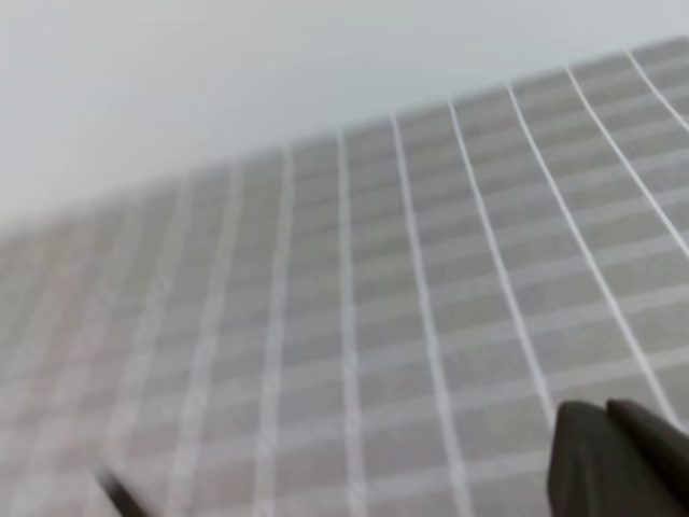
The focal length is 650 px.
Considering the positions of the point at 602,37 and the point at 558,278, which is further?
the point at 602,37

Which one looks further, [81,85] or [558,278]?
[81,85]

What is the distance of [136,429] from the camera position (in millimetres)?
336

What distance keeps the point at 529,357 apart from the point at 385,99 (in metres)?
0.281

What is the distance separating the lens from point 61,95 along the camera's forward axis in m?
0.510

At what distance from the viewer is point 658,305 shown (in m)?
0.344

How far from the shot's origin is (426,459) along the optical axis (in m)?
0.291

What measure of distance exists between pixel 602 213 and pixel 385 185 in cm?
14.5

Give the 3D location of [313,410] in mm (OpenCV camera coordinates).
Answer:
(-9, 66, 323)

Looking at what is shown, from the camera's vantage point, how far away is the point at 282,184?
1.649ft

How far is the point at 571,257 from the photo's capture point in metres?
0.375

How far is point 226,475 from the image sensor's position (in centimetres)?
30.3

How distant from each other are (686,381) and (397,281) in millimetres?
155

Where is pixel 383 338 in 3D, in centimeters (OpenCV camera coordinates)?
(2.7, 3.3, 35.2)

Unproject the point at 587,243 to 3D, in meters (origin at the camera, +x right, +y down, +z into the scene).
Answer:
(0.148, -0.020, 0.383)

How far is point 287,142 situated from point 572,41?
0.236m

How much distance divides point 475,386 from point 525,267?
0.294 ft

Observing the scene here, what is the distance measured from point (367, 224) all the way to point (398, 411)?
155 millimetres

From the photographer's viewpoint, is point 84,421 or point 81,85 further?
point 81,85

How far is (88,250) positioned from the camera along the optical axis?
47.9 centimetres

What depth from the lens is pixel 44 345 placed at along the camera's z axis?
15.95 inches
